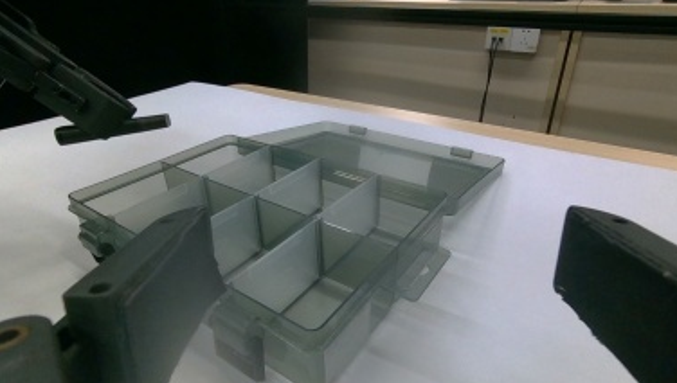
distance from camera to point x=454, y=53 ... 142 cm
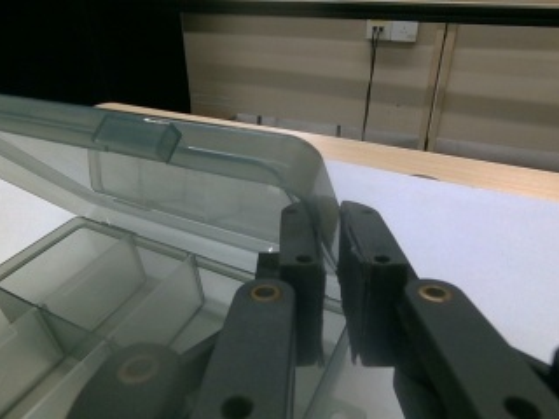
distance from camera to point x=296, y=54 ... 142 cm
